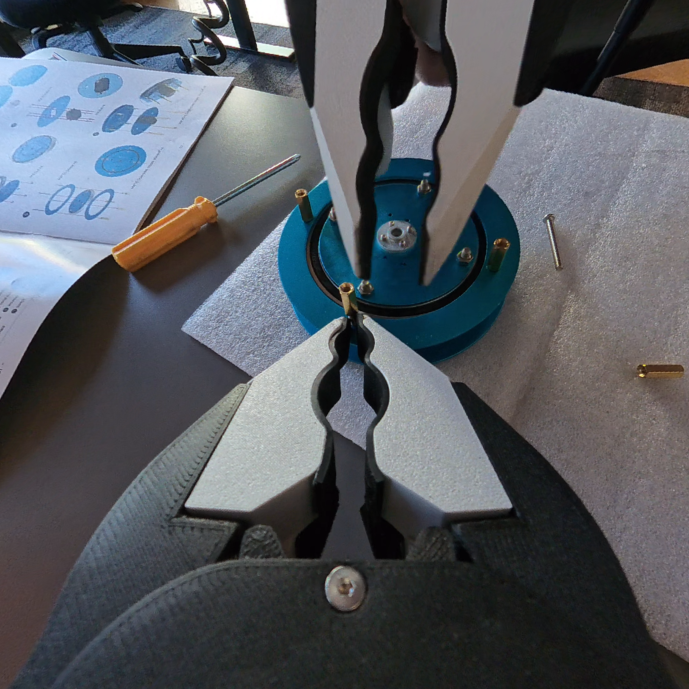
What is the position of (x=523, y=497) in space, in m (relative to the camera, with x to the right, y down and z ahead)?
(0.035, 0.030, 0.064)

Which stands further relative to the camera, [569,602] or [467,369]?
[467,369]

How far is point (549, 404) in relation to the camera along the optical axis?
5.90 inches

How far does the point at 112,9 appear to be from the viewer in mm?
1433

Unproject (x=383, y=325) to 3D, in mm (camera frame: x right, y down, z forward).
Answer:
(19, -8, 152)

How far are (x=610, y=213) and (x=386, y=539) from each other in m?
0.216

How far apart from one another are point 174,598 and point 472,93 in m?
0.146

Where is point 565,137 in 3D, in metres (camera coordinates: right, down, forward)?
(0.152, -0.140, 0.228)

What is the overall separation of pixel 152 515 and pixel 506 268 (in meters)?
0.161

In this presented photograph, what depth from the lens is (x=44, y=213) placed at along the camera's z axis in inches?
10.25

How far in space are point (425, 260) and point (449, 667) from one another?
0.392ft

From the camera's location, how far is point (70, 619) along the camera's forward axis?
0.169 ft

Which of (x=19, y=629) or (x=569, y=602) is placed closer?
(x=569, y=602)

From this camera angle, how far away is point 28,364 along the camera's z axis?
20.3cm

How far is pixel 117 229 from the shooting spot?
24.7 cm

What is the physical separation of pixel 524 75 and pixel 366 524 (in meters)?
0.166

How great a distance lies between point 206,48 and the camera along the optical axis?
1922 millimetres

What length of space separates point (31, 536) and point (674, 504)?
0.271m

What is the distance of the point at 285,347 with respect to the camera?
18.3 cm

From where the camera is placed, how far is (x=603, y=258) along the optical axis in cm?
18.1

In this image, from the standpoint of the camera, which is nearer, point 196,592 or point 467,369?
point 196,592
